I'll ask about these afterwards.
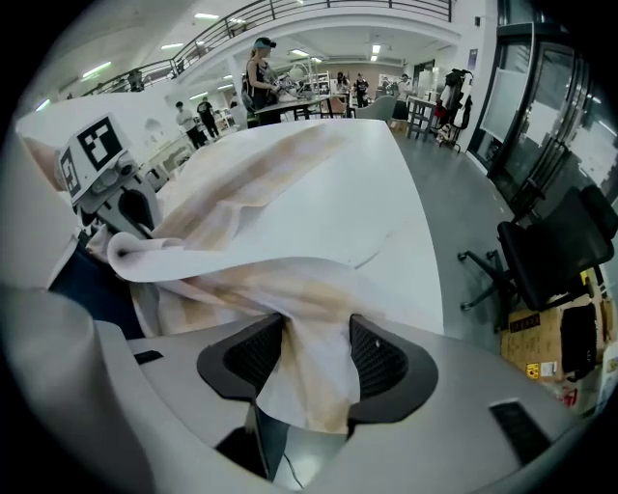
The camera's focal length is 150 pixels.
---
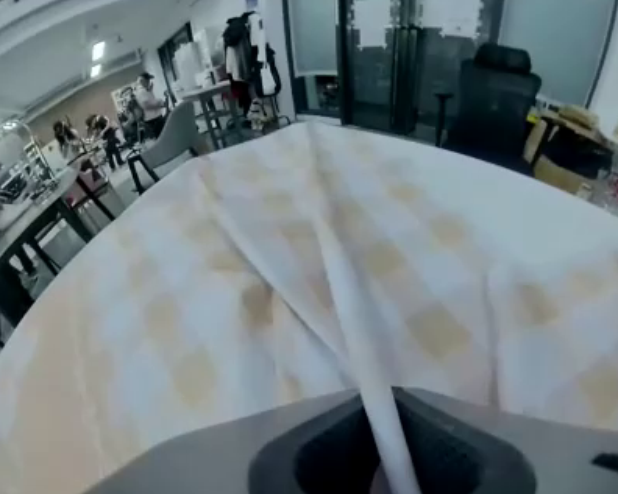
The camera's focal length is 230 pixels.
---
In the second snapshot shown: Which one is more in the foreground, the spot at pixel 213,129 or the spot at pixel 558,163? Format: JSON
{"estimate": "spot at pixel 558,163"}
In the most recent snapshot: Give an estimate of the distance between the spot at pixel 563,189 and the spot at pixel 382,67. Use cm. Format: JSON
{"estimate_cm": 220.7}
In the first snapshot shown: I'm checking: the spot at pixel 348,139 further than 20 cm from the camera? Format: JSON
{"estimate": true}
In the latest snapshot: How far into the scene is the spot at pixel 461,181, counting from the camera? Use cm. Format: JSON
{"estimate_cm": 21.3}
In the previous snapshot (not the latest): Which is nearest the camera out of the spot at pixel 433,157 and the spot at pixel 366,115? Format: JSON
{"estimate": "spot at pixel 366,115"}
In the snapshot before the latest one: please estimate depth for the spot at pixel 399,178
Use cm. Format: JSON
{"estimate_cm": 18.2}
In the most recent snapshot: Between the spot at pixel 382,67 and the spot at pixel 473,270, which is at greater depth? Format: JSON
{"estimate": "spot at pixel 382,67"}
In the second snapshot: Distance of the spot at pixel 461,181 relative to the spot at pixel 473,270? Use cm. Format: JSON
{"estimate_cm": 12.8}
